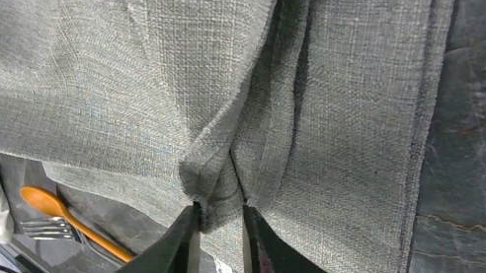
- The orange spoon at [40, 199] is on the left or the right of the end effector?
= left
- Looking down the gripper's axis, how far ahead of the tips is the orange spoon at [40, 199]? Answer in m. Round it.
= 0.11
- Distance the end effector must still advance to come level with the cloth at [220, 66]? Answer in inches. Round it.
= 1
